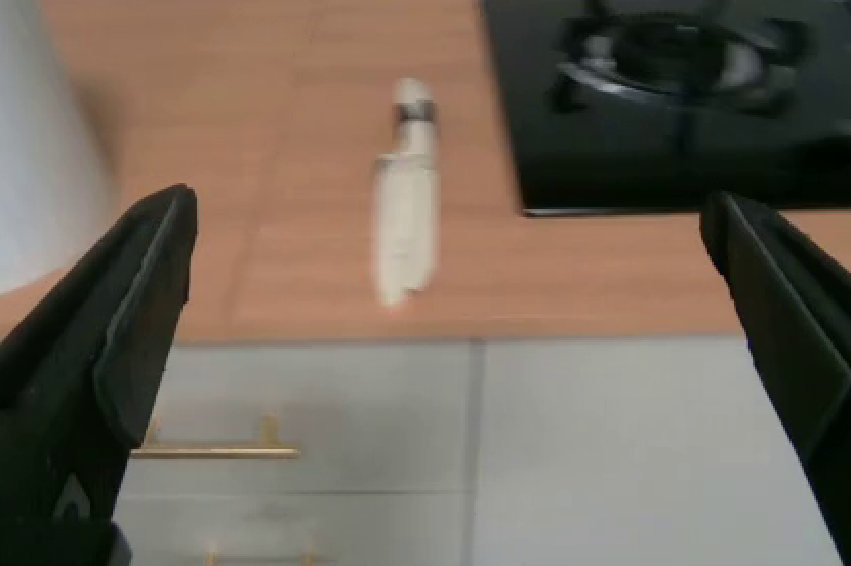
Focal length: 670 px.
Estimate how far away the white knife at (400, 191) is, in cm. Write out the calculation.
True size ≈ 4.6 cm
Endpoints: (376, 191), (437, 191)
Apparent size = 437 − 376 = 61 px
Distance from the camera = focal length × true size ÷ apparent size = 670 × 4.6 ÷ 61 = 50.5 cm
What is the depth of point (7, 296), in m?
0.43
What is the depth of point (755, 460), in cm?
56.3
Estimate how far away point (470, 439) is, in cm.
53.1
